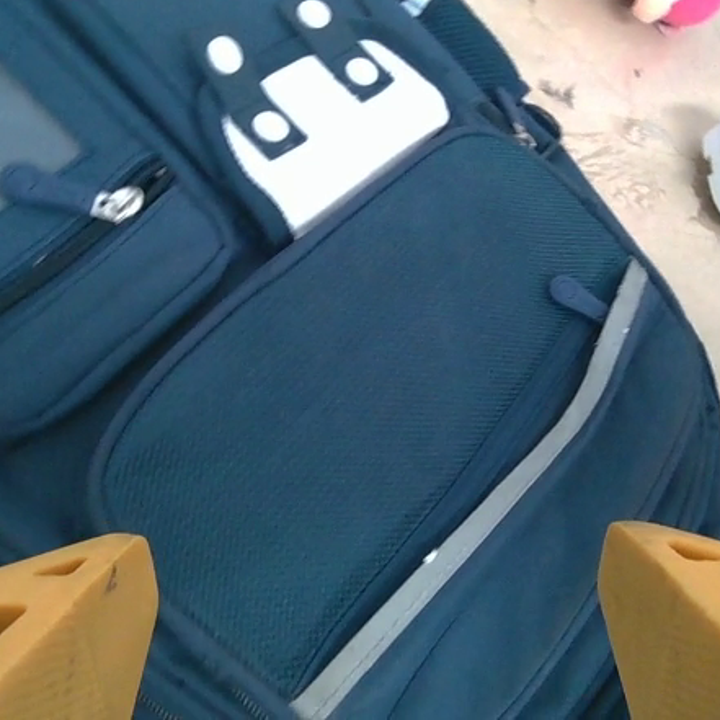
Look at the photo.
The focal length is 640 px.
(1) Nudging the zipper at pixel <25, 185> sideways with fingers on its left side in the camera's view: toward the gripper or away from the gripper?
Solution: toward the gripper
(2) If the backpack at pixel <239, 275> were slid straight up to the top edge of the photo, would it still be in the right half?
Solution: no
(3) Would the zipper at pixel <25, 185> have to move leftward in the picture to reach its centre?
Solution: no
